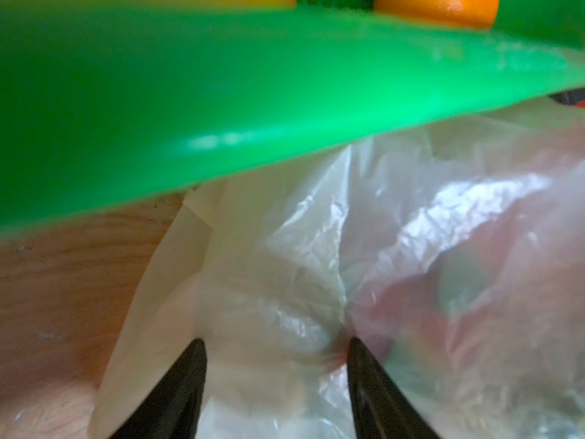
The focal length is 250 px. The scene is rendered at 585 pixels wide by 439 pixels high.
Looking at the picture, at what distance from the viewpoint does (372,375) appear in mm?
77

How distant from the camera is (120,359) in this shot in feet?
0.321

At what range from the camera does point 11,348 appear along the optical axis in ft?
0.259

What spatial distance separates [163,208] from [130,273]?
0.093ft

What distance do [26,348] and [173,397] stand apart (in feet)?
0.207

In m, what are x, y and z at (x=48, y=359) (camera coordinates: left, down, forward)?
(0.089, 0.047, 0.085)

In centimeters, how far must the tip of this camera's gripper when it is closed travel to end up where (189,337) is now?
3.5

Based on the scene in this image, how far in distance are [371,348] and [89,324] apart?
11.6 centimetres

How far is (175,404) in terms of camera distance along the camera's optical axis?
6.7 centimetres

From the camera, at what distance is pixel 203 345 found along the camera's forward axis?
9.1cm

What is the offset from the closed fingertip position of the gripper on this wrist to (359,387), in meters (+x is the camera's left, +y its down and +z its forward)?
(-0.029, 0.003, -0.012)

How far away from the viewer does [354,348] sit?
9.1 cm

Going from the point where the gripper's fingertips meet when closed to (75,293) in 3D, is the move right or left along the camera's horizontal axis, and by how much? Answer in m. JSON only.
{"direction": "left", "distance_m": 0.074}

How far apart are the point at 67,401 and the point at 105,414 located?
1.5cm

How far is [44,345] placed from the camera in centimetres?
8.4

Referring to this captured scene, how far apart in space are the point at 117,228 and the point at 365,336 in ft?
0.373

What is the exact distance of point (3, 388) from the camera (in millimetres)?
79

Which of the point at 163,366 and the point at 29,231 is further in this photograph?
the point at 163,366

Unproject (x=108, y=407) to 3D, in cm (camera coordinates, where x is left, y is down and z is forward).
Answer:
(7.3, 7.0, 9.5)

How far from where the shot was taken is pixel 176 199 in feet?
0.350

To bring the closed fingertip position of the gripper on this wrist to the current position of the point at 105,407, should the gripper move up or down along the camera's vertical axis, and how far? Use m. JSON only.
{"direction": "down", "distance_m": 0.022}

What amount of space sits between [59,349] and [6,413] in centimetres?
2.2

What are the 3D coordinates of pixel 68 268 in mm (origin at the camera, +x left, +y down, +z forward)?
(84, 17, 86)

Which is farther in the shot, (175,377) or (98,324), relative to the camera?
(98,324)
